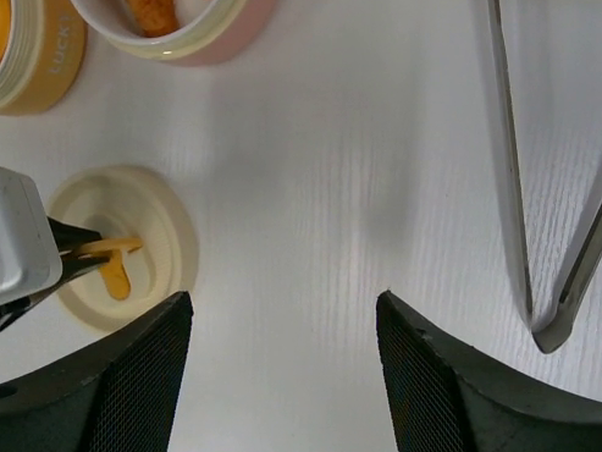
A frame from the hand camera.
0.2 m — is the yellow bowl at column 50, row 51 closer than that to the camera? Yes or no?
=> no
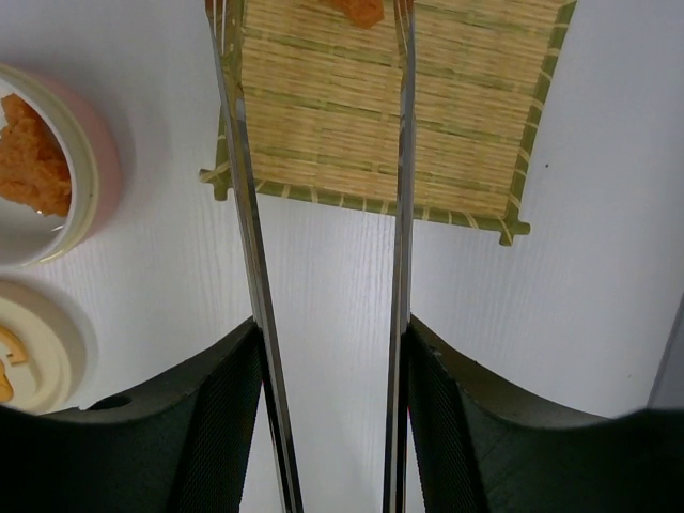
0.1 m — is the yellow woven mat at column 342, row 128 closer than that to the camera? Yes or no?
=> no
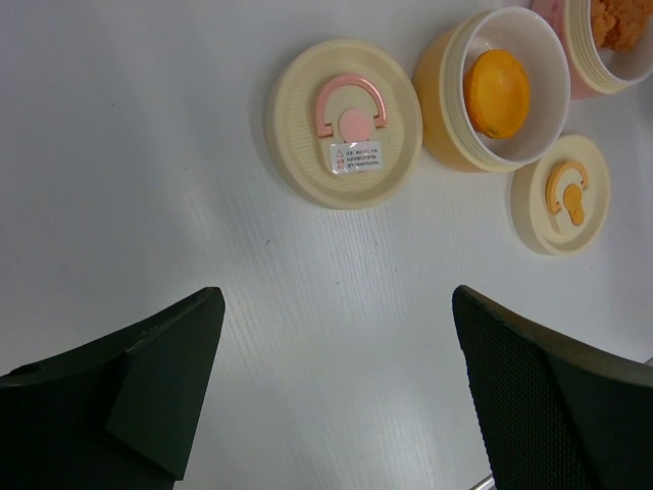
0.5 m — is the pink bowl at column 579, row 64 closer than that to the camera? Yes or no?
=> yes
